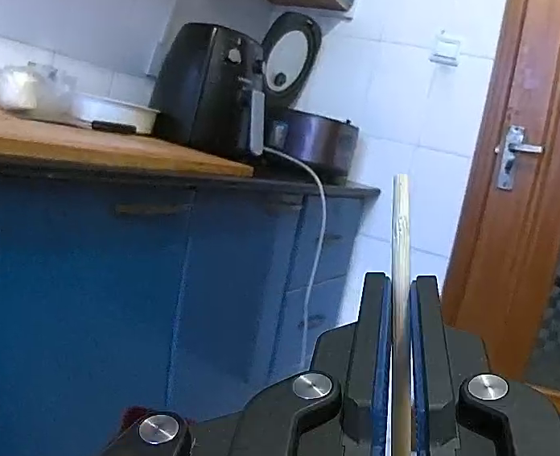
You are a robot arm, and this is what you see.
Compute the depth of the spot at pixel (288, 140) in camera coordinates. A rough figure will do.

1310 mm

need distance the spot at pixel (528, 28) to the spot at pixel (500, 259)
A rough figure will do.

670 mm

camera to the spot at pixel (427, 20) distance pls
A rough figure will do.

1360 mm

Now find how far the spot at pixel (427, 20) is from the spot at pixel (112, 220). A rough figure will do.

1146 mm

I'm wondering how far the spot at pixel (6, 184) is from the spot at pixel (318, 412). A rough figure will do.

535 mm

